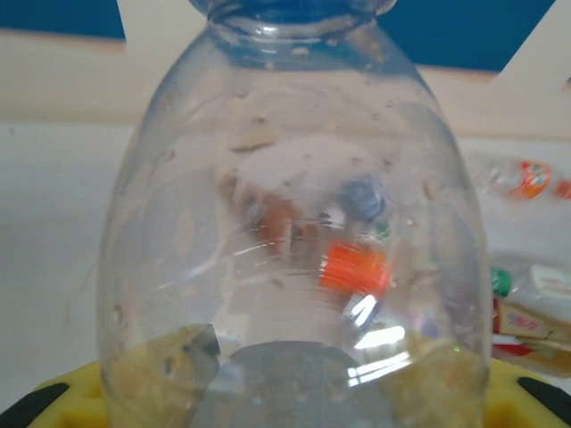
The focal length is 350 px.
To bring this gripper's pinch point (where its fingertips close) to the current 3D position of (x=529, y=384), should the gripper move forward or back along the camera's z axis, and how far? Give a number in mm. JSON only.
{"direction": "back", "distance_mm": 26}

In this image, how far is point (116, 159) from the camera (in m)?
0.494

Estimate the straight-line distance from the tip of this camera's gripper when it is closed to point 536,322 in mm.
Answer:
404

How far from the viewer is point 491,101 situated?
57.7 cm

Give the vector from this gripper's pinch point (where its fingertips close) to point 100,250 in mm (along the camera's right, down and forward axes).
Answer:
(-223, 9, 323)

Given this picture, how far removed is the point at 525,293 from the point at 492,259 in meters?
0.090

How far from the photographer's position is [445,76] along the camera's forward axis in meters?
0.528

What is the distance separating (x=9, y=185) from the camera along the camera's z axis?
0.446 metres

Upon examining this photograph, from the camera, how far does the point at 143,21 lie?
42.2 centimetres

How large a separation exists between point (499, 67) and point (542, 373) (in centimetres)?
42.3

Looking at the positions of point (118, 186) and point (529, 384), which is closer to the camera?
point (529, 384)

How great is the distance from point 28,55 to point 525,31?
66.0 centimetres

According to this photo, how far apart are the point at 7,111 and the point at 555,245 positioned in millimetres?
840

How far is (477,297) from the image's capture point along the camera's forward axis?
43.8 centimetres

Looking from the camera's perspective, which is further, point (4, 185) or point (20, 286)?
point (4, 185)

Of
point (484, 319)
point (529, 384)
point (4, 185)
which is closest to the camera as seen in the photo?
point (529, 384)

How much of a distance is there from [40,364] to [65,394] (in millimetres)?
361

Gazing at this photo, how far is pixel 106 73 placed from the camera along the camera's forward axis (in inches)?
18.60

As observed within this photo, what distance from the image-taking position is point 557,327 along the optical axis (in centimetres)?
38.1

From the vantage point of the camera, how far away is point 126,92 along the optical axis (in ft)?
1.640

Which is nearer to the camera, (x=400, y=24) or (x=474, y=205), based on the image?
(x=400, y=24)

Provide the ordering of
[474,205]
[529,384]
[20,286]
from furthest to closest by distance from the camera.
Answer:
[474,205], [20,286], [529,384]

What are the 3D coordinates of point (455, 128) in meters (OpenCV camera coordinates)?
(0.303, -0.152, 0.624)

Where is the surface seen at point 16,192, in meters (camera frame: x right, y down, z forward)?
(-0.343, -0.027, 0.442)

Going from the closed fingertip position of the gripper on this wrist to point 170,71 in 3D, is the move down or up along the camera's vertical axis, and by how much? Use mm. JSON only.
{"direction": "up", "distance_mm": 231}

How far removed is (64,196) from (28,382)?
0.723 feet

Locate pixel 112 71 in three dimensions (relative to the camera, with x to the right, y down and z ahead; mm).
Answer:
(-235, -193, 472)
